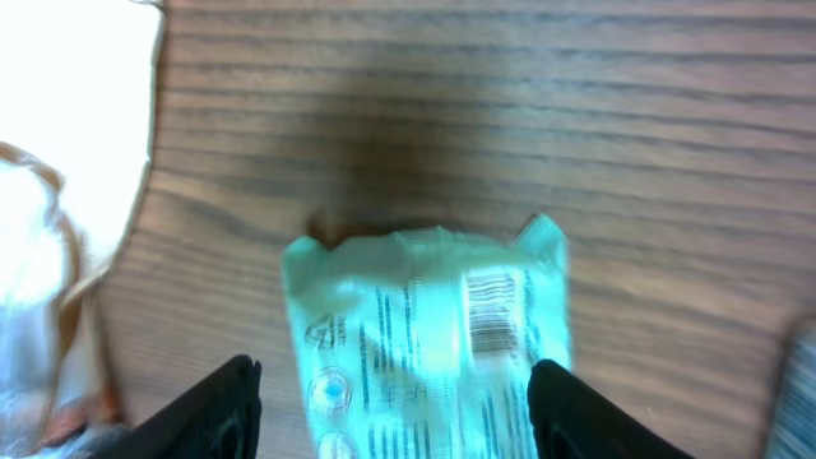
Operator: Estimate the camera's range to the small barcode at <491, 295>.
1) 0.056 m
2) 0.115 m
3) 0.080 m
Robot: 2
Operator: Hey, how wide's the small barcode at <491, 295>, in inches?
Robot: 0.6 in
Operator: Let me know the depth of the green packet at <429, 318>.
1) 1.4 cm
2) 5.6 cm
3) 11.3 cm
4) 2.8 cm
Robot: 3
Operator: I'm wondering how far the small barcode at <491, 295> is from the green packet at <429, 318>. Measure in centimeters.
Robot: 1.9 cm
